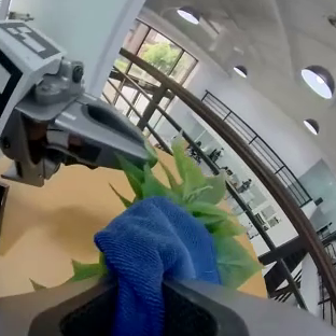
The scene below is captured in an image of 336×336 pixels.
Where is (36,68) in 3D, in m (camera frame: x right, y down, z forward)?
(-0.085, -0.072, 0.082)

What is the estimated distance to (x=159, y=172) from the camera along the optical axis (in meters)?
0.657

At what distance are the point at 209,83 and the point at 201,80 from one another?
470 millimetres

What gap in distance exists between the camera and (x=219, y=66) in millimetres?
5630

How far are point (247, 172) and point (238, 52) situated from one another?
4.323m

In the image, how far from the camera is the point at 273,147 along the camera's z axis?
5.544 metres

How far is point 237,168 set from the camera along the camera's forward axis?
6783 millimetres

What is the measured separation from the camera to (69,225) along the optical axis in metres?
0.299

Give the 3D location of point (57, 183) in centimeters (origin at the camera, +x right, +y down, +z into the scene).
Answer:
(-27.8, 3.3, 35.4)

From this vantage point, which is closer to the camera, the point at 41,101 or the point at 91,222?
the point at 41,101

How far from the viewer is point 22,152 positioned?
11.0cm

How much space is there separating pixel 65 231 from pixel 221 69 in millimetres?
7103

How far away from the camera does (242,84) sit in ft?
19.521

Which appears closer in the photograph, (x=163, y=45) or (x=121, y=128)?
(x=121, y=128)

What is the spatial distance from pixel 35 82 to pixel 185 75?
7320 millimetres

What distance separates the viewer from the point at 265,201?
609.2 centimetres

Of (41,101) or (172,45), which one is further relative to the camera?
(172,45)
